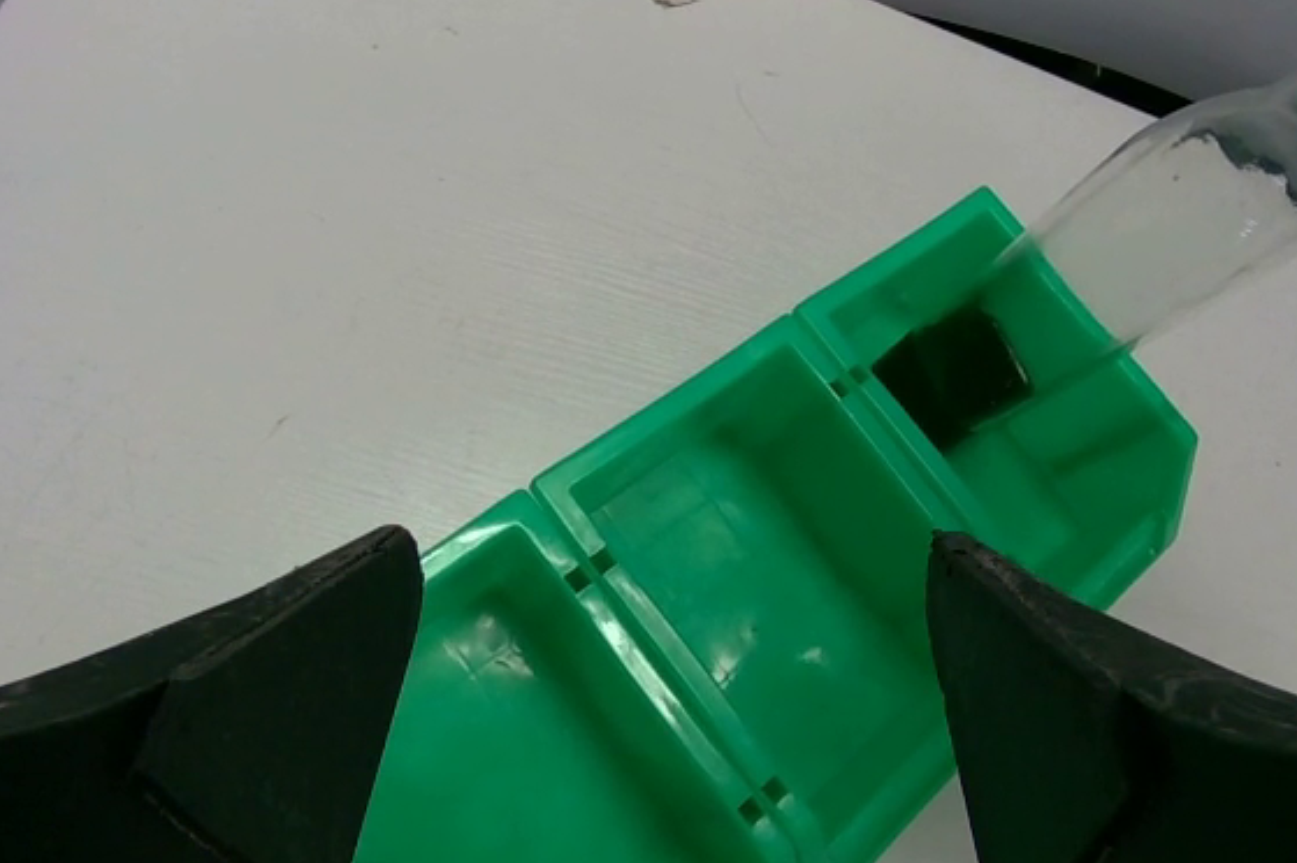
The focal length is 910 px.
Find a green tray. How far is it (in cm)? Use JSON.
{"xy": [669, 727], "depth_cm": 27.9}
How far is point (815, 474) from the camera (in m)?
0.368
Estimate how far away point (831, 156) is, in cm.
47.6
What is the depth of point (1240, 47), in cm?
56.1
